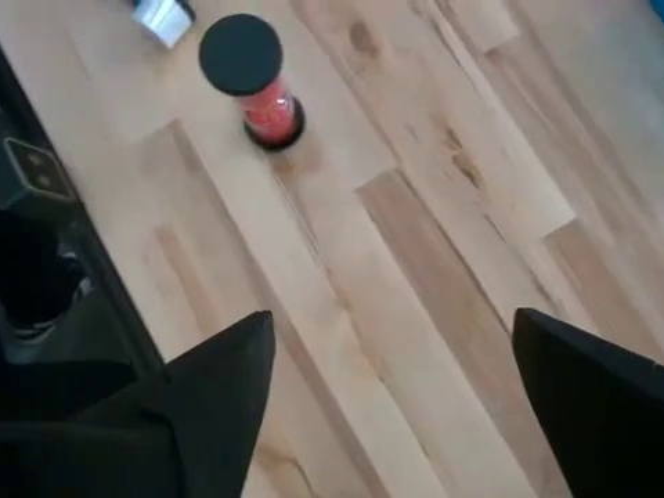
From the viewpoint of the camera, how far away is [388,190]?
1.099ft

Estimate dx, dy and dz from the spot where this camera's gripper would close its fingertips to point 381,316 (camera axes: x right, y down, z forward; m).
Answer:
(0.019, 0.030, 0.216)

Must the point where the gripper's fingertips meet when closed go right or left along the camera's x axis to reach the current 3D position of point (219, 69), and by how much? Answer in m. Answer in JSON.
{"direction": "left", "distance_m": 0.079}

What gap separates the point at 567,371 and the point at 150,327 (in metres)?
0.313

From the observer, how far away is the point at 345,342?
32.4 cm

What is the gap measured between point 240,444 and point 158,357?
10.83 inches

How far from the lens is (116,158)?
13.97 inches

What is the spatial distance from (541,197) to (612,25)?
5.96 inches

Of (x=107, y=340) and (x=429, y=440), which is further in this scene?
(x=107, y=340)

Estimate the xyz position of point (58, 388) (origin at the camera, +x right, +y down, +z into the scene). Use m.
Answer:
(-0.202, 0.103, 0.343)

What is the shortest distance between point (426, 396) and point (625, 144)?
0.792ft

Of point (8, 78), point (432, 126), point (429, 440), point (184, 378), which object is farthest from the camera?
point (8, 78)

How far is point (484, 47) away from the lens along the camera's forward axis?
342mm

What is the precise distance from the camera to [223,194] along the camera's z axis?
0.345 m

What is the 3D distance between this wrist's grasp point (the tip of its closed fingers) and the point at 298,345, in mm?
228

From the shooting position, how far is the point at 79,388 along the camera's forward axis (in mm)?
339

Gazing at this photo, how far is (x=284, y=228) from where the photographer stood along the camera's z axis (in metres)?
0.338

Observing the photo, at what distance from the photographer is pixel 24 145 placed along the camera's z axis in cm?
32.0

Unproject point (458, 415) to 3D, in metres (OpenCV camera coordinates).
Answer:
(0.090, 0.119, 0.312)

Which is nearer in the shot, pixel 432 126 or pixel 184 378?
pixel 184 378

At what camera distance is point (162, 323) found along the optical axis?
0.336 meters

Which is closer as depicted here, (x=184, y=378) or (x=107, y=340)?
(x=184, y=378)

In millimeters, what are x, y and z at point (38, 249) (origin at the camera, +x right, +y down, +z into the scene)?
(-217, 1, 343)

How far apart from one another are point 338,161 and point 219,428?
28.4cm

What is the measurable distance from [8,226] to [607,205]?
17.32 inches

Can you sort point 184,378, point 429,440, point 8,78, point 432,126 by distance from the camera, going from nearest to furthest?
point 184,378 < point 429,440 < point 432,126 < point 8,78

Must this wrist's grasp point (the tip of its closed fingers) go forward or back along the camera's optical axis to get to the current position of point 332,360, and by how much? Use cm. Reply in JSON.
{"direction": "forward", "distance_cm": 21.6}
